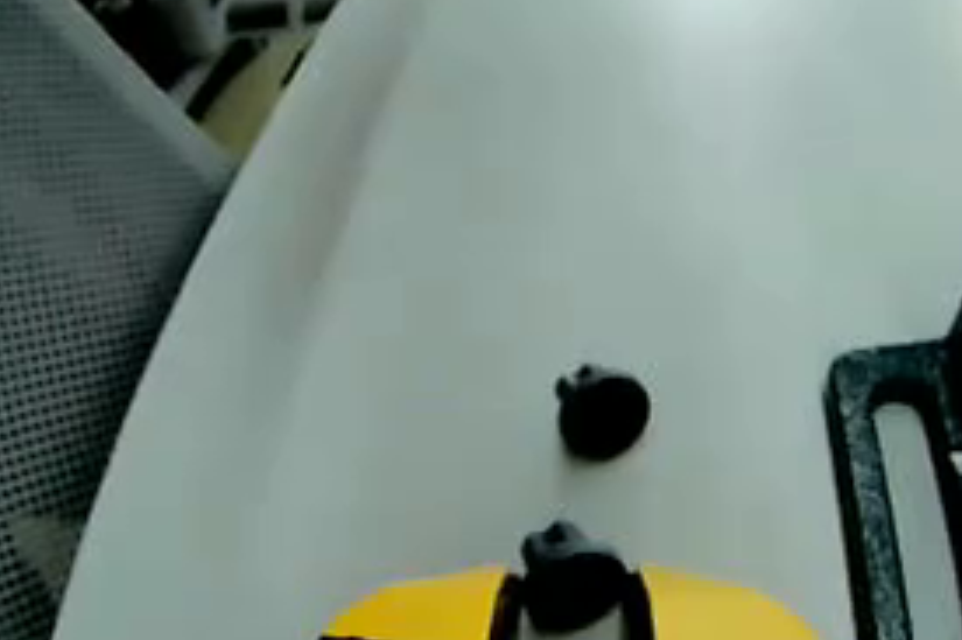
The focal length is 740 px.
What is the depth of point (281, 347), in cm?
18.1
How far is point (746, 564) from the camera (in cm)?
12.0
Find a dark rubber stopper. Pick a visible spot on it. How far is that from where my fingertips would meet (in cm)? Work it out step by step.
Where the fingertips would meet: pixel (576, 558), depth ~ 12.5 cm
Dark rubber stopper: pixel (599, 403), depth ~ 14.0 cm
Ahead = object depth - fingertip depth = 14.0 - 12.5 = 1.5 cm
Right of the fingertips ~ 0.5 cm
Down from the fingertips ~ -2.6 cm
Distance = sqrt(ahead**2 + right**2 + down**2) = sqrt(1.5**2 + 0.5**2 + (-2.6)**2) = 3.0 cm
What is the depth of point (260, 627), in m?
0.124
